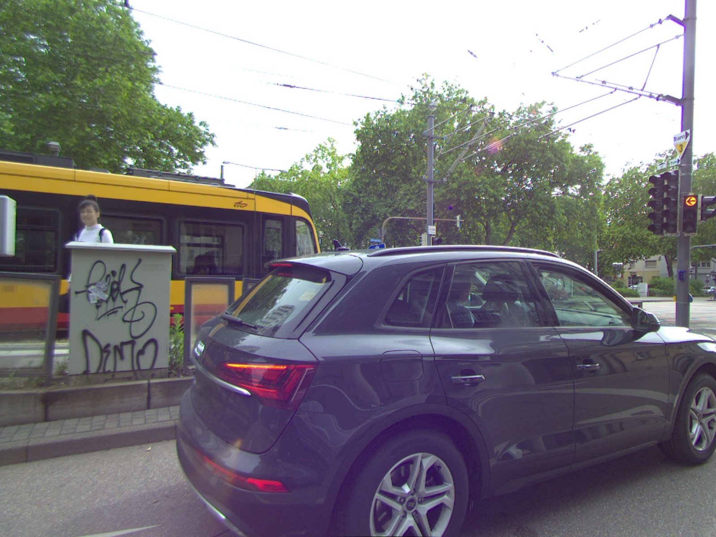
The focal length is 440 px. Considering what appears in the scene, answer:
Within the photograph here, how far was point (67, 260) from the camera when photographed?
412 cm

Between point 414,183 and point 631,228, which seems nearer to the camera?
point 414,183

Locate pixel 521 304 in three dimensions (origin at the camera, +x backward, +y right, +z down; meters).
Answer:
(-2.75, 1.05, 0.23)

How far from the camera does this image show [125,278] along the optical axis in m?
4.27

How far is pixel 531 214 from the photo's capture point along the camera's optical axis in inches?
1670

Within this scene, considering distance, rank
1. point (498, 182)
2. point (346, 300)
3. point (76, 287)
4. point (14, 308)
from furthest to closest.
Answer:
point (498, 182) → point (14, 308) → point (76, 287) → point (346, 300)

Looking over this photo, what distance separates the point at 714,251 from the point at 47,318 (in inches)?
3316

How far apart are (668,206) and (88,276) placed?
10757 millimetres

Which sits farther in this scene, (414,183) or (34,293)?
(414,183)

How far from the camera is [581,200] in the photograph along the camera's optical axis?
4193 centimetres

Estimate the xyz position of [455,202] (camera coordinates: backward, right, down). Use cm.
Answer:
(-3953, 895, -576)

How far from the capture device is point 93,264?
4.20 m

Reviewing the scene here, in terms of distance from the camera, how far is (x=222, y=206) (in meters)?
10.4

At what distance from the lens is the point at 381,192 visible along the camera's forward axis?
48.1m

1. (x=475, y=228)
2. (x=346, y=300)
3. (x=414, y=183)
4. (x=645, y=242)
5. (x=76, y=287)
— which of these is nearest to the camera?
(x=346, y=300)

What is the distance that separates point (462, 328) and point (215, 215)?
8.08m

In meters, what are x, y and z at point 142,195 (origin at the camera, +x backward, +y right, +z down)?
(-9.65, -4.51, -1.47)

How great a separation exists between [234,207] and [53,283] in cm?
669

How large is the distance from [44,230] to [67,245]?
604 cm

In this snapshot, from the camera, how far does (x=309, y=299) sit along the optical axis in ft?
6.95

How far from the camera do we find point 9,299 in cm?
869

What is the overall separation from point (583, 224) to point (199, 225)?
1562 inches

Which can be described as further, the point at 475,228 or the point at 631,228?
the point at 631,228
